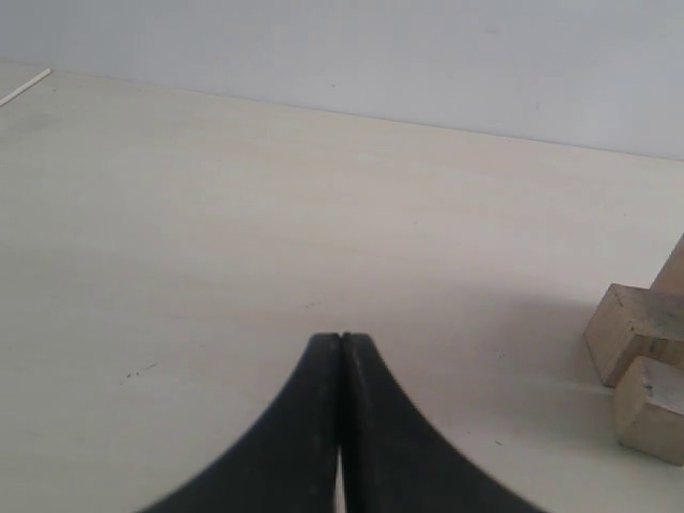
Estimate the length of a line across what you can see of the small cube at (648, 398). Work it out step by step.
True span ≈ 5.5 cm
Edges: (648, 358), (648, 453)
Span in the image = 453 − 358 = 95 px
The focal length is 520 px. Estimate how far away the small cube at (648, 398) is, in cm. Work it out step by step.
Depth = focal length × true span / span in the image = 520 × 5.5 / 95 = 30.1 cm
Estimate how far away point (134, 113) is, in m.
0.608
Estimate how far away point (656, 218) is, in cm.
55.2
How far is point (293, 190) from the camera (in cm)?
51.2
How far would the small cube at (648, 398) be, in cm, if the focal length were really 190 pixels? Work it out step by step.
Depth = focal length × true span / span in the image = 190 × 5.5 / 95 = 11.0 cm
